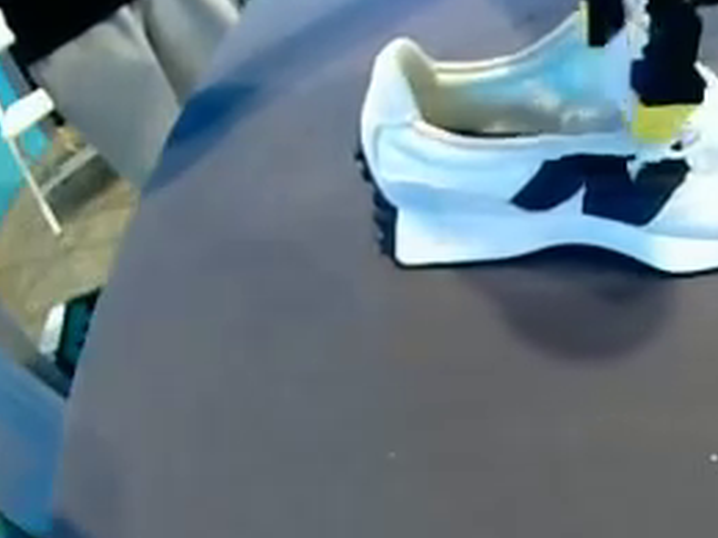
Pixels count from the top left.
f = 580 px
Estimate the distance between the camera and the spot at (133, 269).
Answer:
17.0 inches
Give me the range from the camera to the spot at (495, 467).
Answer:
10.2 inches
the spot at (454, 106) or the spot at (147, 122) nearer to camera
Answer:
the spot at (454, 106)
Could you figure out which of the spot at (702, 282) and the spot at (711, 533) is farther away?
Answer:
the spot at (702, 282)
Judge whether the spot at (161, 114) lies more than 19 inches away from the camera. (Y/N)
Answer:
Y
